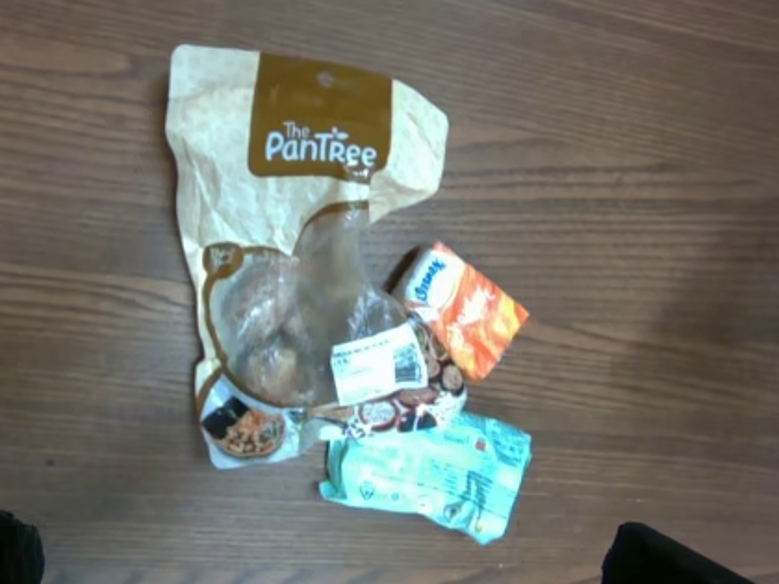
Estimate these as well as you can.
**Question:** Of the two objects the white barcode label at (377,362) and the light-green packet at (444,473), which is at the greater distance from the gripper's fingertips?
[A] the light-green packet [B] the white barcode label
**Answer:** A

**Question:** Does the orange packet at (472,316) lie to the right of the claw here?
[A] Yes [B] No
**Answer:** A

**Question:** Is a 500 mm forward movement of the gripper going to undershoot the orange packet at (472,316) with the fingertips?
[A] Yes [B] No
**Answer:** B

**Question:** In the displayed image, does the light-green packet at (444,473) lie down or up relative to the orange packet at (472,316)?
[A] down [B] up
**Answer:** A

